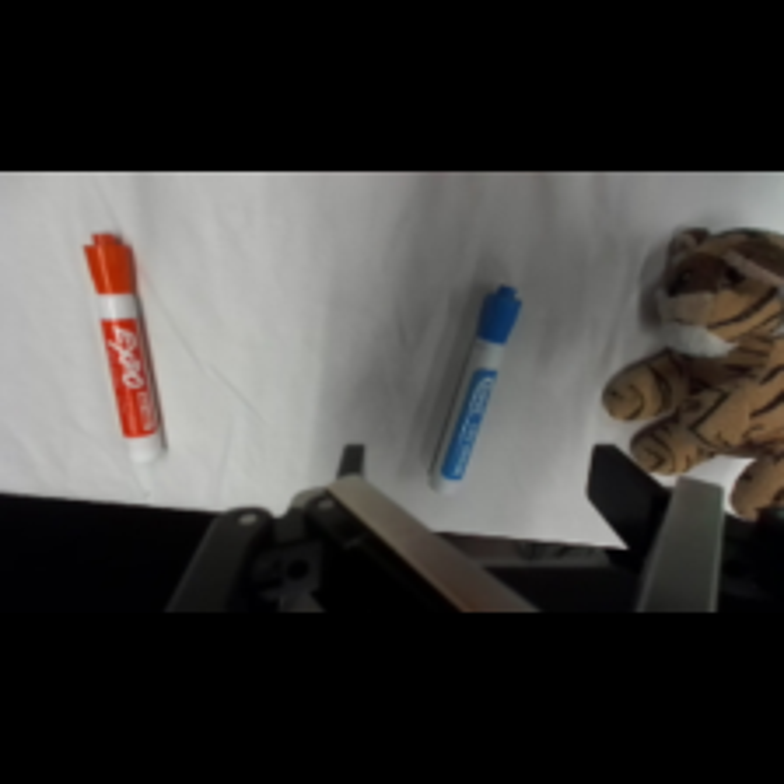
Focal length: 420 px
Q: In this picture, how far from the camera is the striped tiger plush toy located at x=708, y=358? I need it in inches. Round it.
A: 8 inches
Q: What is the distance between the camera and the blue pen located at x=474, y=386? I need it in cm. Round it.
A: 24 centimetres
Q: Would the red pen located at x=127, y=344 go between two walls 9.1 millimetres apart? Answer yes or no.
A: no
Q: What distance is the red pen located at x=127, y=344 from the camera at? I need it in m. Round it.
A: 0.22 metres
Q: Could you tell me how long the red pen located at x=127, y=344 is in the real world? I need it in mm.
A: 127 millimetres
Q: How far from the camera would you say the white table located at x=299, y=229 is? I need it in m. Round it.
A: 0.22 metres
